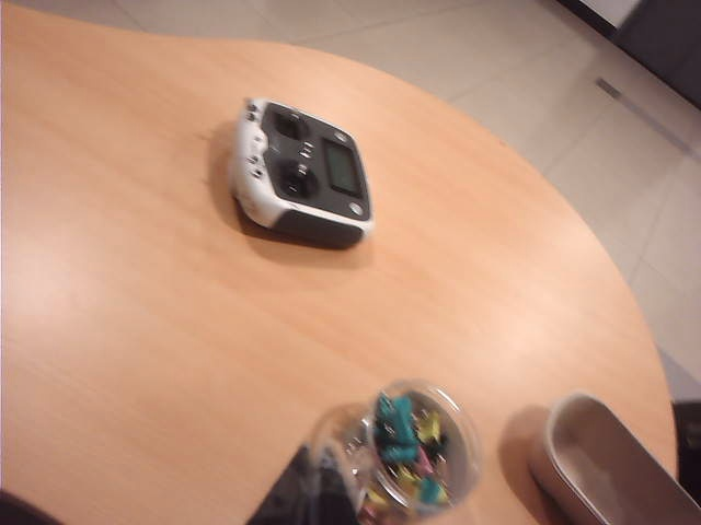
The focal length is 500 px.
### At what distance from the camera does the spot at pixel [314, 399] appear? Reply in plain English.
The z-distance from the camera to the spot at pixel [314, 399] is 43.2 centimetres.

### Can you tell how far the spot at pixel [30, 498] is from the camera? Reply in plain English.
From the lens, the spot at pixel [30, 498] is about 31.3 centimetres away.

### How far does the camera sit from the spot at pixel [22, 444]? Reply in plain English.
The spot at pixel [22, 444] sits 32.8 centimetres from the camera.

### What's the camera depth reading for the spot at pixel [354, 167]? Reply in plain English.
In this image, the depth of the spot at pixel [354, 167] is roughly 57.9 centimetres.

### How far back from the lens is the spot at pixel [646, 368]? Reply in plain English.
From where the picture was taken, the spot at pixel [646, 368] is about 64.7 centimetres away.

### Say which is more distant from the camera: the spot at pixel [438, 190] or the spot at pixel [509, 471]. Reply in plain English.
From the camera's viewpoint, the farther of the spot at pixel [438, 190] and the spot at pixel [509, 471] is the spot at pixel [438, 190].

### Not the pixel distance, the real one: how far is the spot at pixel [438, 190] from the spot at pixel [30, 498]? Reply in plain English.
The distance from the spot at pixel [438, 190] to the spot at pixel [30, 498] is 55.9 centimetres.

